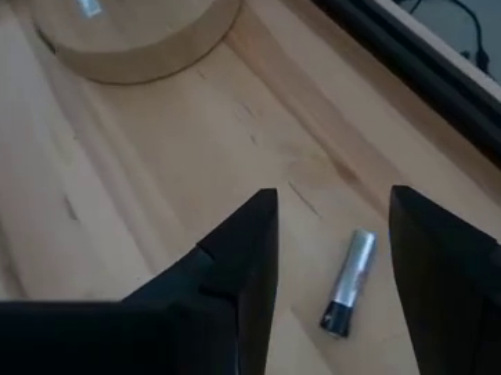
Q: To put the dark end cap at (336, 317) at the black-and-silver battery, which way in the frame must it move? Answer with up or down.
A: up
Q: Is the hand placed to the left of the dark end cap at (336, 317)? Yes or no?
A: yes
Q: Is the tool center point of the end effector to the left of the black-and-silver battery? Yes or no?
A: yes
